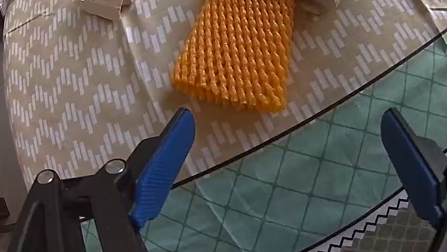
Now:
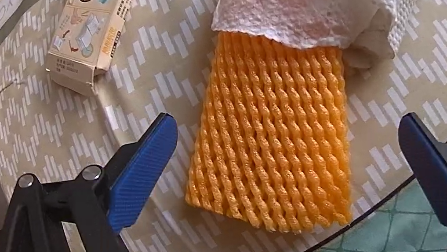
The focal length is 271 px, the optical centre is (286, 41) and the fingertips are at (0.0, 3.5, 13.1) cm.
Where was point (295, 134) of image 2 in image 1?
[254, 36]
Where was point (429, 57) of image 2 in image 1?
[367, 14]
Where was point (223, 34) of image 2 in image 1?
out of view
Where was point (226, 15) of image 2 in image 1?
out of view
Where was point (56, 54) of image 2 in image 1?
out of view
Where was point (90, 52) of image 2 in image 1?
out of view
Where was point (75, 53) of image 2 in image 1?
out of view
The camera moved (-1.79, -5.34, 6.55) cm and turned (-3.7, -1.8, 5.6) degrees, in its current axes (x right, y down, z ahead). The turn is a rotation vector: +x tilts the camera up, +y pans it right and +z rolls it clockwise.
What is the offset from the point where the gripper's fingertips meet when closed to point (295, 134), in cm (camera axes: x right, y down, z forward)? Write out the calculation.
Same point in image 1: (254, 36)
Lens distortion: small
Corrected for the turn = (254, 36) rotated by (3.7, 1.8, -5.6) degrees = (261, 21)
Parallax in y = 21 - 134 = -113 px
Pixels from centre = 21 - 41 = -20 px
Depth = (focal length * move down - pixels from centre * move ahead) / parallax = (271 * (-5.34) - (-20) * 6.55) / (-113) = (-1447.14 - (-131)) / (-113) = -1316.14 / (-113) = 11.6 cm
Right of the camera ≈ 0.4 cm
Down from the camera ≈ 4.2 cm
From the fingertips = (right, down, depth) - fingertips = (0.4, 4.2, 11.6) - (0.0, 3.5, 13.1) = (0.4, 0.7, -1.5) cm
Is that point where the fingertips would close? yes
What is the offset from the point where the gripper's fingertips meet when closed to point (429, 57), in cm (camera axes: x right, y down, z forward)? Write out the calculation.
Same point in image 1: (367, 14)
Lens distortion: large, but it has little effect on this depth
Corrected for the turn = (367, 14) rotated by (3.7, 1.8, -5.6) degrees = (373, -13)
Parallax in y = -13 - 57 = -70 px
Pixels from centre = -13 - 41 = -54 px
Depth = (focal length * move down - pixels from centre * move ahead) / parallax = (271 * (-5.34) - (-54) * 6.55) / (-70) = (-1447.14 - (-353.7)) / (-70) = -1093.44 / (-70) = 15.6 cm
Right of the camera ≈ 9.1 cm
Down from the camera ≈ 1.0 cm
From the fingertips = (right, down, depth) - fingertips = (9.1, 1.0, 15.6) - (0.0, 3.5, 13.1) = (9.1, -2.5, 2.5) cm
Is that point where the fingertips would close? no
